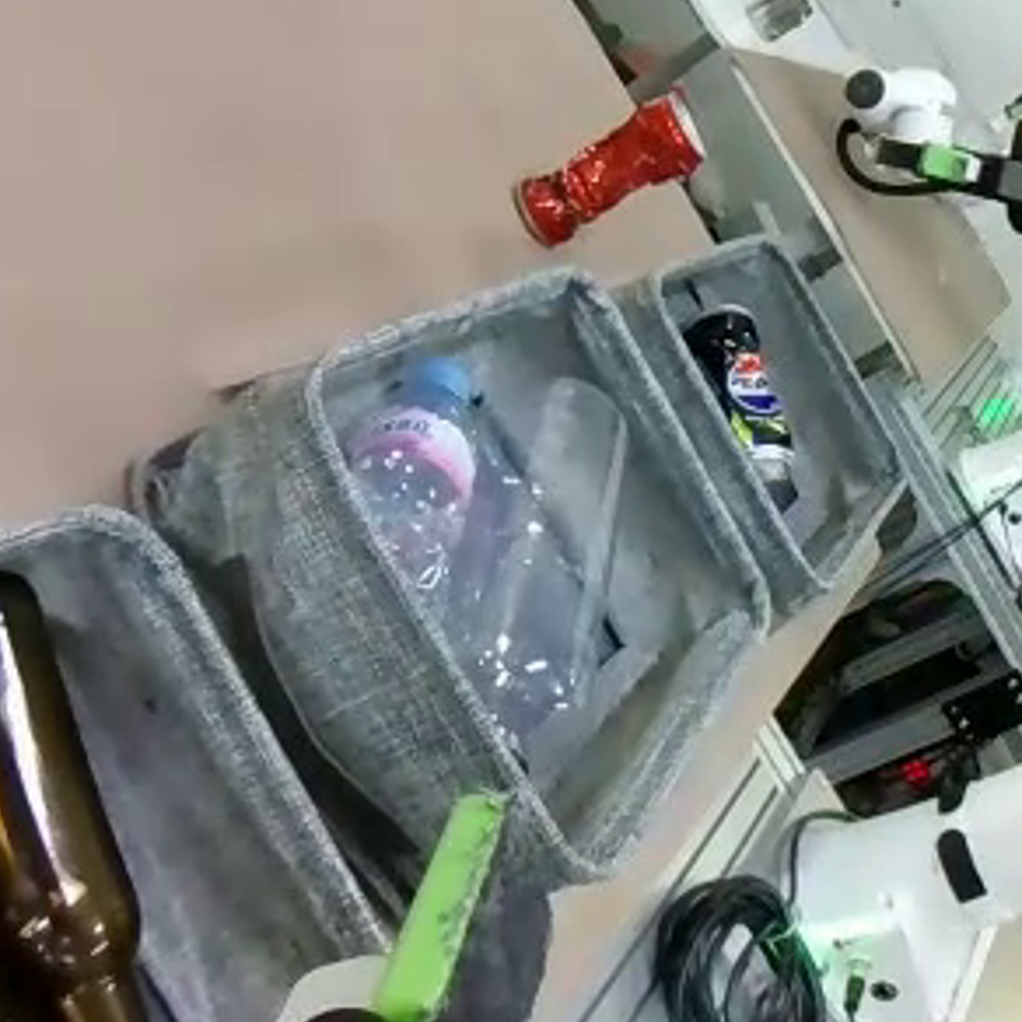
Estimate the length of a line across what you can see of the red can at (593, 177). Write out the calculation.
Real span ≈ 13.0 cm
Edge pixels: (519, 216), (694, 126)
Span in the image = √((694 - 519)² + (216 - 126)²) = 197 px
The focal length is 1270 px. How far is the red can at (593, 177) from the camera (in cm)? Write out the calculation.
Depth = focal length × real span / span in the image = 1270 × 13.0 / 197 = 83.8 cm
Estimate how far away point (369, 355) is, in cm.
48.9
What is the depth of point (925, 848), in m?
0.921
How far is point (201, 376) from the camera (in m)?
0.529
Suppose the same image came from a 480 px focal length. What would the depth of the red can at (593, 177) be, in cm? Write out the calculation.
Depth = focal length × real span / span in the image = 480 × 13.0 / 197 = 31.7 cm
